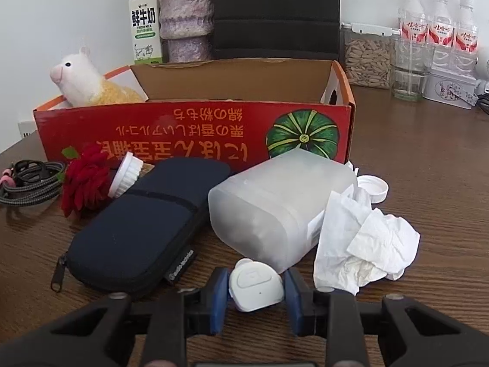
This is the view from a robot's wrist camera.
<question>Someone faces the lens and wants the white lid at (376, 186). Starting from the plush alpaca at (79, 81), which way should they reach, their right or left? Return JSON.</question>
<answer>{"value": "left"}</answer>
<question>If a sideways scanning beam hits the dark zip pouch at (134, 244) after the white lid at (376, 186), is it travelling toward the right or left? Return JSON.</question>
<answer>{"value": "left"}</answer>
<question>If the picture stays fixed, which way must the frame move to put the dark zip pouch at (134, 244) in the centre, left or right? Return JSON.</question>
<answer>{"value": "left"}</answer>
<question>Pulling the plush alpaca at (79, 81) toward the side edge of the photo it's farthest from: right or left? Return JSON.</question>
<answer>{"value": "right"}</answer>
